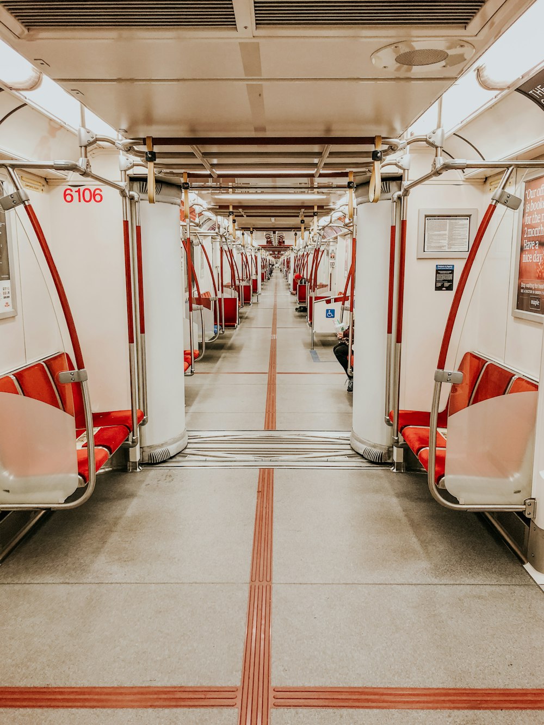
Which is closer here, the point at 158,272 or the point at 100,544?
the point at 100,544

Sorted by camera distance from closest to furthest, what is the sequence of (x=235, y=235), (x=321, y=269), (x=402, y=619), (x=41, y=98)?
1. (x=402, y=619)
2. (x=41, y=98)
3. (x=235, y=235)
4. (x=321, y=269)

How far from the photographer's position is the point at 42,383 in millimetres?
3865

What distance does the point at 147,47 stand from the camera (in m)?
2.08

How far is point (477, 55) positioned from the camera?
2125 millimetres

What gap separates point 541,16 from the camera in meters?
2.58

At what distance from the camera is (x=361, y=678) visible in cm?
223

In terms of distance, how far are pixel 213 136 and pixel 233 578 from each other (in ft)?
8.89

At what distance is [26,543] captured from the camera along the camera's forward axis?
3365 mm

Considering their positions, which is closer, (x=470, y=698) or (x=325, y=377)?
(x=470, y=698)

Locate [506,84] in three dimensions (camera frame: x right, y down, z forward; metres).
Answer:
(1.30, -1.54, 2.97)

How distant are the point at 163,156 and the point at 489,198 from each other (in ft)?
8.37

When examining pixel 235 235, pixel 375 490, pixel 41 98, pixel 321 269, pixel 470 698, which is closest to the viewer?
pixel 470 698

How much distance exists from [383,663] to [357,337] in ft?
9.68

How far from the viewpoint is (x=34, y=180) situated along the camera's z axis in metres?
4.02

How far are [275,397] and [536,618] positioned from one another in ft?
14.7

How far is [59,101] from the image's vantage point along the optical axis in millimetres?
3486

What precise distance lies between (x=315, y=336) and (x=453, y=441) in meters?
9.46

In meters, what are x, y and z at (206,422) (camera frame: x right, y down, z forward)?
(-0.71, 0.65, 5.82)

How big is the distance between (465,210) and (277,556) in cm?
307

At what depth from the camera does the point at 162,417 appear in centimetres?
468

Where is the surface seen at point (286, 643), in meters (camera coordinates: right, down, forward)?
(0.07, 1.28, 2.44)

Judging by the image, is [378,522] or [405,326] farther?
[405,326]
